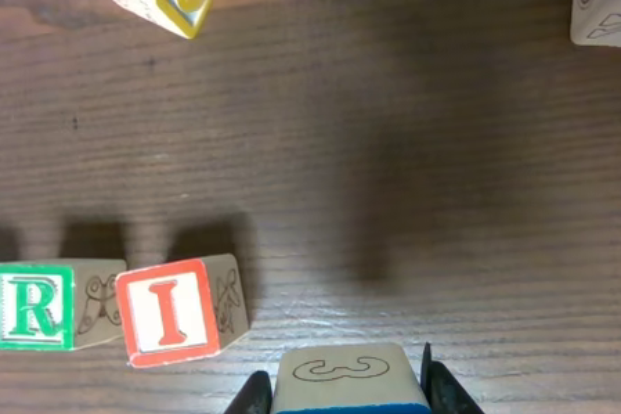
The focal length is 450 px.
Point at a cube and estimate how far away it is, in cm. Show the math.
Location: (53, 295)
Edge pixels: (58, 259), (58, 349)
Apparent size = 349 - 259 = 90 px
Actual size ≈ 2.9 cm
Distance = focal length * actual size / apparent size = 450 * 2.9 / 90 = 14.5 cm
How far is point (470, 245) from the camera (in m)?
0.157
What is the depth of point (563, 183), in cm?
15.4
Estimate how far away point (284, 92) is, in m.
0.164
